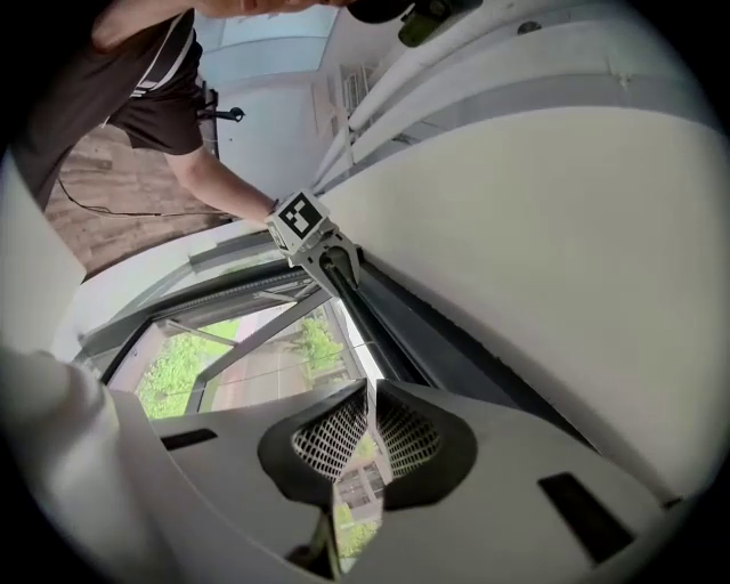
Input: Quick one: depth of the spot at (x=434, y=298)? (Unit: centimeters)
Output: It's roughly 26.9 cm from the lens.
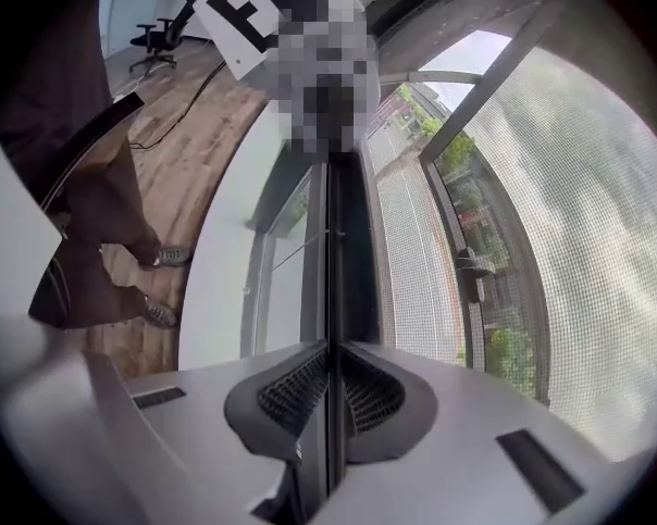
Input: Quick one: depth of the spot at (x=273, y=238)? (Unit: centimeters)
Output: It's roughly 93.6 cm from the lens.
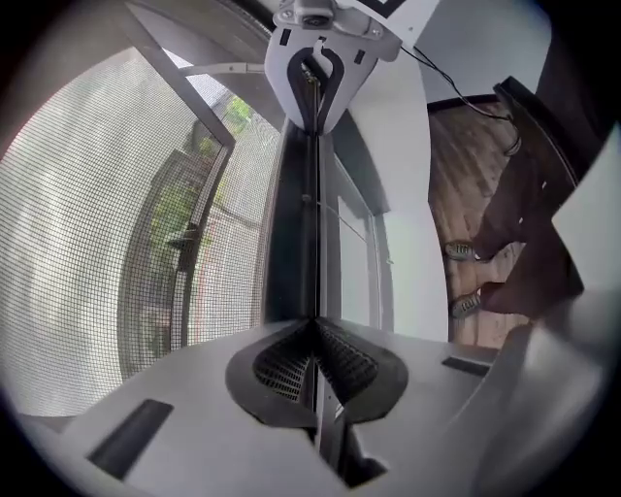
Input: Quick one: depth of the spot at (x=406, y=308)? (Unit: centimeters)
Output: It's roughly 73.7 cm from the lens.
